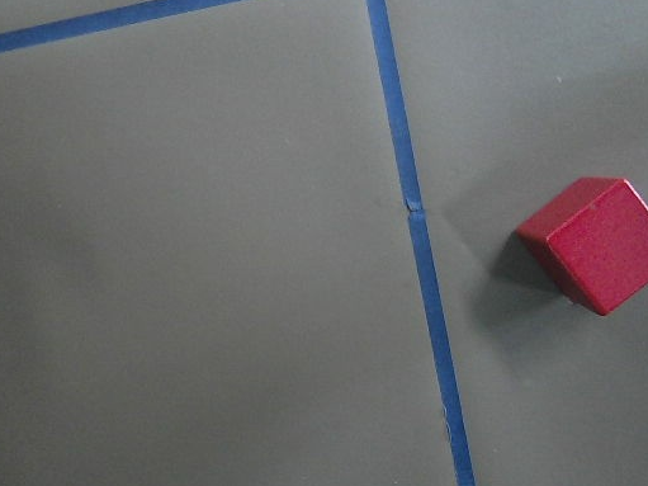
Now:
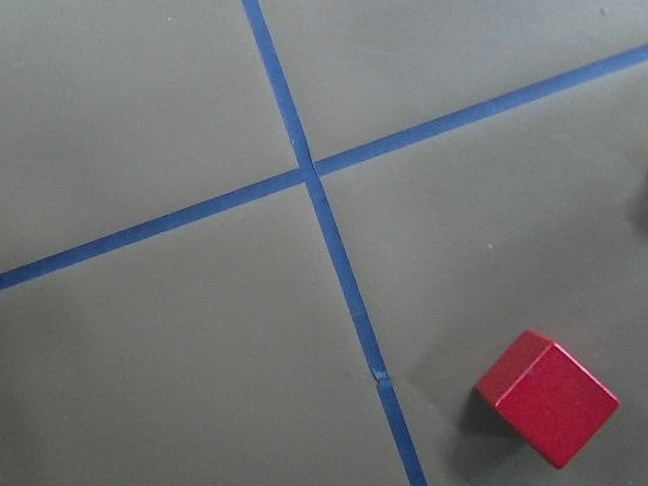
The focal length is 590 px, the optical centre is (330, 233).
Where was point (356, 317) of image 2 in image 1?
[397, 139]
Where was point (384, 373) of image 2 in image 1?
[419, 204]
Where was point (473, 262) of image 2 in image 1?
[537, 94]
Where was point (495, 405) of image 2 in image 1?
[545, 240]
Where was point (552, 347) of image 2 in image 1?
[621, 183]
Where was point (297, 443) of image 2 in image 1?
[313, 266]
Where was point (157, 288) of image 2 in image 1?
[177, 75]
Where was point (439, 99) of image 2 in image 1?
out of view
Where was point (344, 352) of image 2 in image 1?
[378, 175]
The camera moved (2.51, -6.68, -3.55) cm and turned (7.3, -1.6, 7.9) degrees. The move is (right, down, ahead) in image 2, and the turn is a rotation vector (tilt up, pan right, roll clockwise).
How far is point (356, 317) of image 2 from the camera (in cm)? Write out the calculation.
Same point in image 1: (397, 139)
Lens distortion: small
Corrected for the turn = (397, 139) rotated by (-7.3, 1.6, -7.9) degrees = (404, 205)
Shift in y = 205 − 317 = -112 px
Pixels from centre = 205 − 233 = -28 px
Depth = (focal length × move down − pixels from centre × move ahead) / shift = (590 × (-6.68) − (-28) × (-3.55)) / (-112) = (-3941.2 − 99.4) / (-112) = -4040.6 / (-112) = 36.1 cm
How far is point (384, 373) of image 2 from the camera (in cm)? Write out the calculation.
Same point in image 1: (419, 204)
Lens distortion: small
Corrected for the turn = (419, 204) rotated by (-7.3, 1.6, -7.9) degrees = (436, 266)
Shift in y = 266 − 373 = -107 px
Pixels from centre = 266 − 233 = 33 px
Depth = (focal length × move down − pixels from centre × move ahead) / shift = (590 × (-6.68) − 33 × (-3.55)) / (-107) = (-3941.2 − (-117.15)) / (-107) = -3824.05 / (-107) = 35.7 cm
